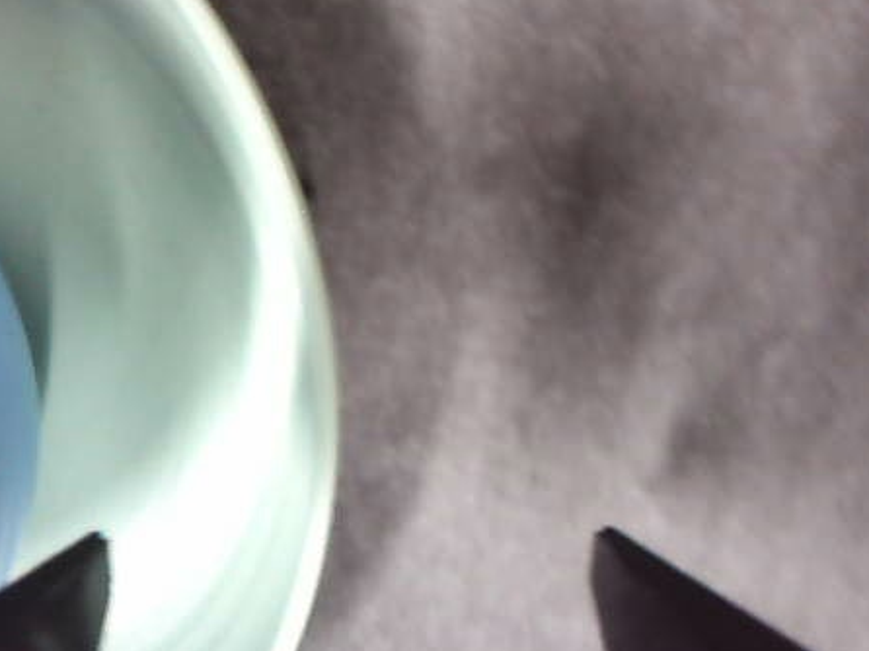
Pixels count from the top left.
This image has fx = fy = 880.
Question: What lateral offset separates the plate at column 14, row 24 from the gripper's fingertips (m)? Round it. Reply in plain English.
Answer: The arm's lateral step to align the jaws with the plate at column 14, row 24 is 0.06 metres left.

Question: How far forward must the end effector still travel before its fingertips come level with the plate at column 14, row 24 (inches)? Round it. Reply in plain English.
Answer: Looking down the gripper's axis, the fingertips are behind the plate at column 14, row 24 by 3 inches.

